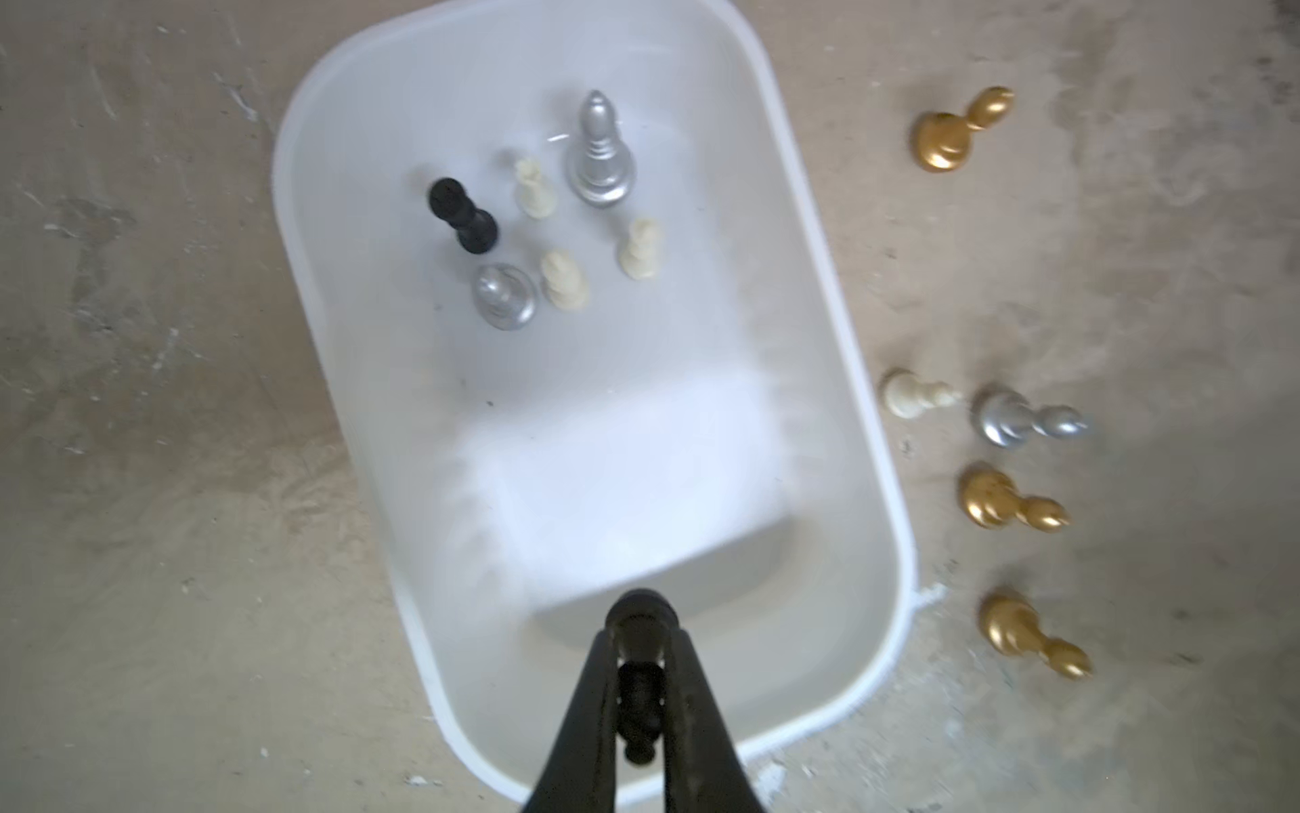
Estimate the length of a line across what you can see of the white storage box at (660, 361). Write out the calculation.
Real size ≈ 16.3 cm
Endpoints: (351, 456), (844, 305)
Size in pixels = sqrt((844 - 351)^2 + (456 - 305)^2) = 516 px
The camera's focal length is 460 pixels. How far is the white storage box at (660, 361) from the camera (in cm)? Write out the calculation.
Distance from the camera = focal length * real size / size in pixels = 460 * 16.3 / 516 = 14.5 cm
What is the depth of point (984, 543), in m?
0.222
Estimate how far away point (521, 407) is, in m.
0.206
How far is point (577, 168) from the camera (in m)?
0.195
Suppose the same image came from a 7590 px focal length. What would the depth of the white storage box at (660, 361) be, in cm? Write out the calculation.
Distance from the camera = focal length * real size / size in pixels = 7590 * 16.3 / 516 = 239.8 cm
